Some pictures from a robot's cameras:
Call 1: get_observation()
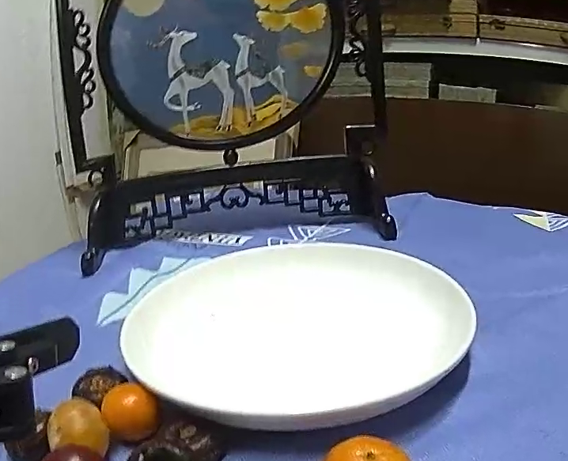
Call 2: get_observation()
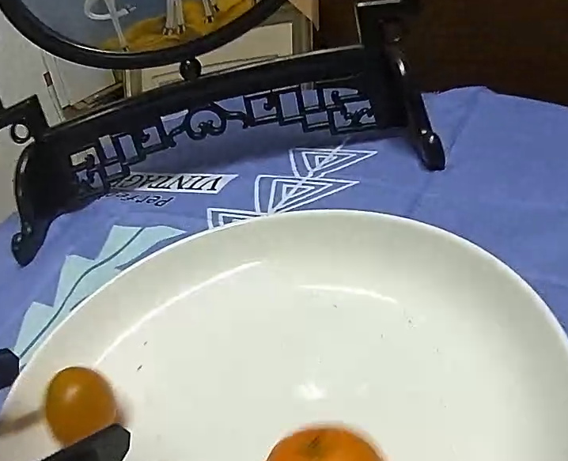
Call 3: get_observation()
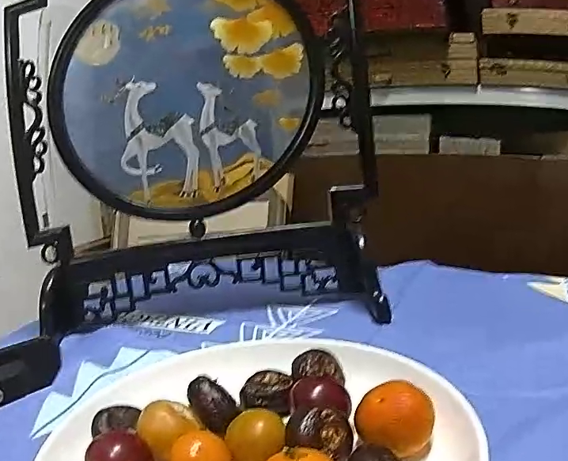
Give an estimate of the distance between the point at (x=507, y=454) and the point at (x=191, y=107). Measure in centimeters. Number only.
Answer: 44.3
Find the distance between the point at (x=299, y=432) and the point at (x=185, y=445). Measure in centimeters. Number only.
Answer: 6.1
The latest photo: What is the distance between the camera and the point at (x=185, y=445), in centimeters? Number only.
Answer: 22.9
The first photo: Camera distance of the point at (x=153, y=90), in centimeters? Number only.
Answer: 58.7
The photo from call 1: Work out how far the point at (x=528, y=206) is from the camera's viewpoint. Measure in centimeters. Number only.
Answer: 114.8
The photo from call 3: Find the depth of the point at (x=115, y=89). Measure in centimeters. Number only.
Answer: 50.4
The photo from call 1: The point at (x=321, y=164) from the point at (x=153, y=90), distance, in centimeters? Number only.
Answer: 23.6
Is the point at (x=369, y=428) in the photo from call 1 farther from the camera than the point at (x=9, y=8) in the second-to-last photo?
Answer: No.
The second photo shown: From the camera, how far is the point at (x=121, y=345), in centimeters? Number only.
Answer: 24.7
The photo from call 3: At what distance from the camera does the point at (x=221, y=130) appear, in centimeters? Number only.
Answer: 51.8
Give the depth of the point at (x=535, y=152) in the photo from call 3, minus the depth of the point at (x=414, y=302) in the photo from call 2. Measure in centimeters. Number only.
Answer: 86.8
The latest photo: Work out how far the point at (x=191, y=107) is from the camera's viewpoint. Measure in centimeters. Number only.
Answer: 51.3
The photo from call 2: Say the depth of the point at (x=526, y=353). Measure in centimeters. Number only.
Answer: 17.3
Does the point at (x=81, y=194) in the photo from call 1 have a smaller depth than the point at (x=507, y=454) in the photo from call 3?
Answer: No.
